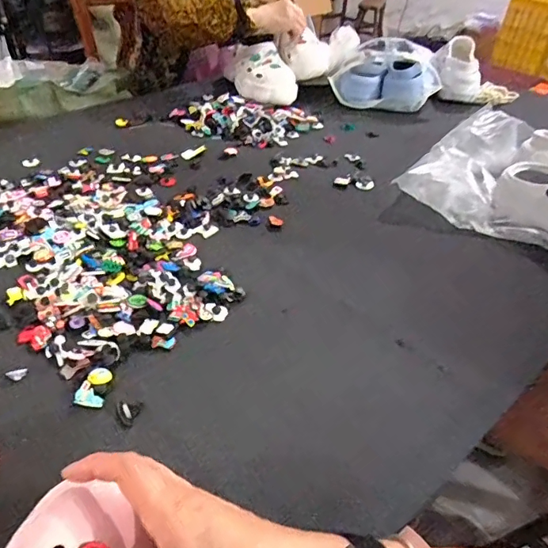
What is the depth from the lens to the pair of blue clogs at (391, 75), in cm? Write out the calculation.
Edge pixels: (328, 77), (442, 86)
Physical size parallel to the image plane ≈ 26.8 cm
Size in the image = √((442 − 328)² + (86 − 77)²) = 114 px
Focal length ≈ 480 px
Depth = focal length × physical size / size in the image = 480 × 26.8 / 114 = 112.8 cm
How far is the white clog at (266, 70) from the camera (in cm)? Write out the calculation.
Edge pixels: (224, 76), (295, 76)
Physical size parallel to the image plane ≈ 16.6 cm
Size in the image = 295 − 224 = 71 px
Depth = focal length × physical size / size in the image = 480 × 16.6 / 71 = 112.2 cm
